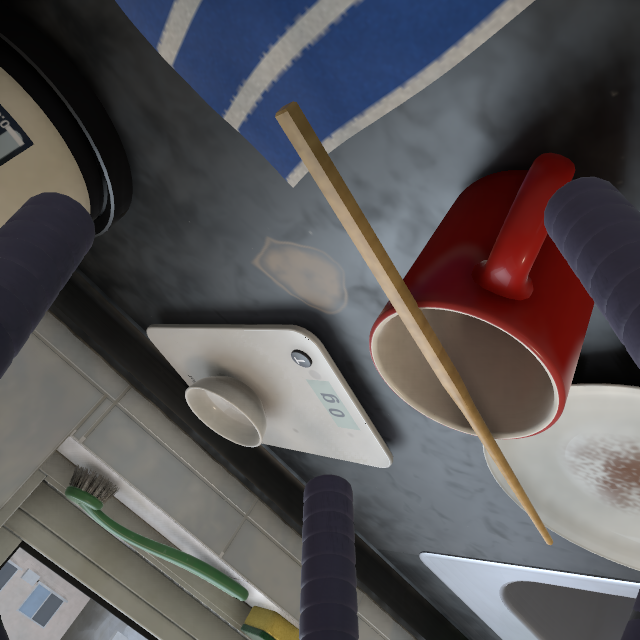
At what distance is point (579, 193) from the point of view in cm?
10.2

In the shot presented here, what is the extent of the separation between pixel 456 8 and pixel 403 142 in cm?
6.7

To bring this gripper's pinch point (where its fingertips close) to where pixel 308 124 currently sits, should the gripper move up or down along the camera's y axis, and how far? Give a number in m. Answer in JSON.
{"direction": "up", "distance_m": 0.062}

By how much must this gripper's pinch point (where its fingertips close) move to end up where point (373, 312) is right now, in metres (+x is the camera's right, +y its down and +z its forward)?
(0.036, -0.007, 0.255)

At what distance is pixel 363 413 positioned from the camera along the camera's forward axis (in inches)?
17.93

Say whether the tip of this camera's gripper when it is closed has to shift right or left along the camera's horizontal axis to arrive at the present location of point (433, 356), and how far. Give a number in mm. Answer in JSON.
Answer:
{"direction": "right", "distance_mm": 43}

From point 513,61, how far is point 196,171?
0.702 ft

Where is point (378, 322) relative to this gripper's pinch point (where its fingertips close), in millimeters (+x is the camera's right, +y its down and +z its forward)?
(23, -1, 99)

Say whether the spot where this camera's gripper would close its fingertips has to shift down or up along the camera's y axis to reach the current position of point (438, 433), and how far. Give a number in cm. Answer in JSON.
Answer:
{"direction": "down", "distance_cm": 8.8}

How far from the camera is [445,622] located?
76.7cm

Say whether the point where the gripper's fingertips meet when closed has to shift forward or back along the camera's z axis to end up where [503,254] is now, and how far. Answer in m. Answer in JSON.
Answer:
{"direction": "forward", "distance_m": 0.059}

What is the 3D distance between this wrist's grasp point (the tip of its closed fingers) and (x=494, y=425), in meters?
0.15

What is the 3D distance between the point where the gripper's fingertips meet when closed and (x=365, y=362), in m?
0.31

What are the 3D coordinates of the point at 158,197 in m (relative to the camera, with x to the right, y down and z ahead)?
(-0.117, -0.089, 0.415)

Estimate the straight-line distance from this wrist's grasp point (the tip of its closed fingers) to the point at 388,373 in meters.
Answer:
0.13

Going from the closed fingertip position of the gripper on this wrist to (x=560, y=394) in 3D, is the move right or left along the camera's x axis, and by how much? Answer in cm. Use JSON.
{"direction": "right", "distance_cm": 8.6}

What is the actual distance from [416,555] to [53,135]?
1.852ft

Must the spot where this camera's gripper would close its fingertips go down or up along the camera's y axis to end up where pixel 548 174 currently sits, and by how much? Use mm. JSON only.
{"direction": "up", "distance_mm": 50}

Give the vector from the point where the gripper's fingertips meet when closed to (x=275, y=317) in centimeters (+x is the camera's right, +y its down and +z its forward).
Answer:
(-3.5, -0.4, 32.1)

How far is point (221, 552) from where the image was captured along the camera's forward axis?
62.8cm
